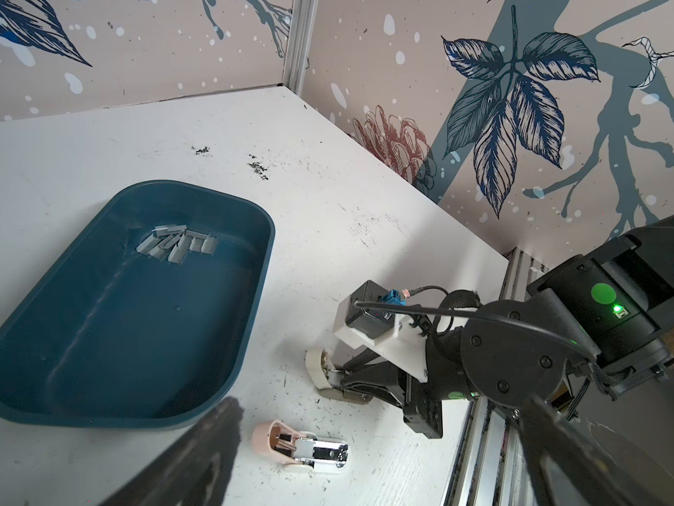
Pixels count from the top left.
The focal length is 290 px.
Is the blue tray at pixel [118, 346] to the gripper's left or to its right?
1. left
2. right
1
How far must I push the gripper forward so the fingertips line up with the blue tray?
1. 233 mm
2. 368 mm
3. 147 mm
3
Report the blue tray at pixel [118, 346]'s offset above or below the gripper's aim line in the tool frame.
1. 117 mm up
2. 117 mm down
2
